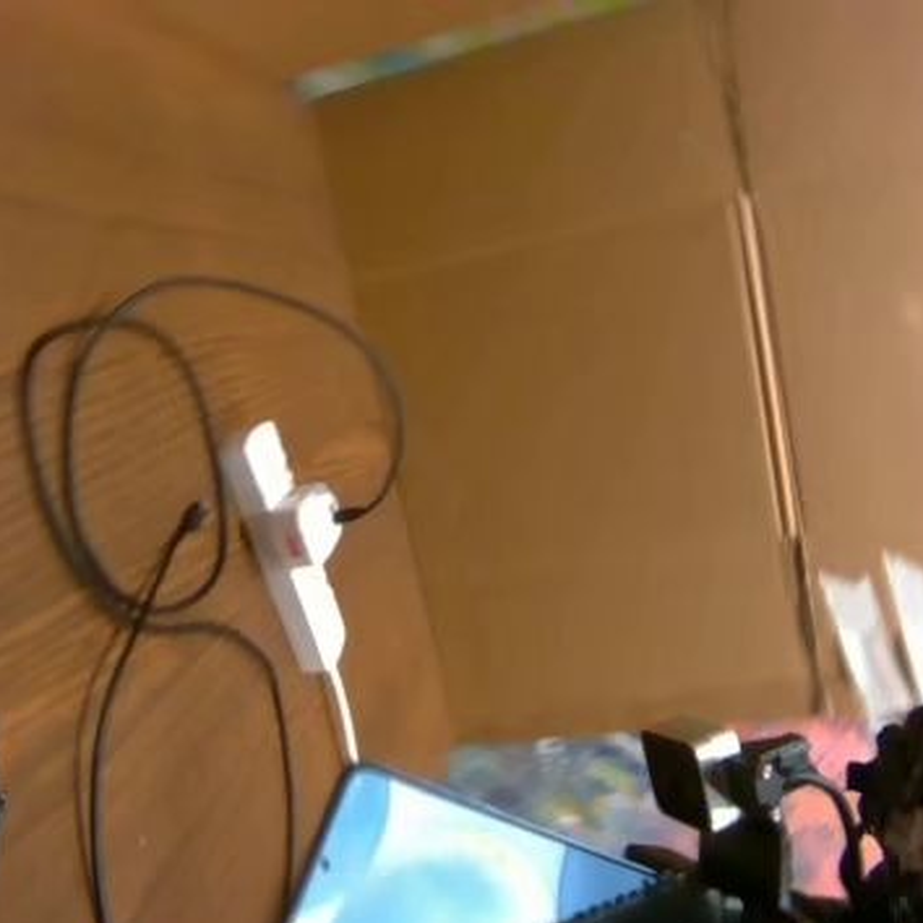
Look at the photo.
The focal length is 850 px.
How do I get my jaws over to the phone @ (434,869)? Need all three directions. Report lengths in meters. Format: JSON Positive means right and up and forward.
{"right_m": 0.010, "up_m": -0.204, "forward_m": 0.150}

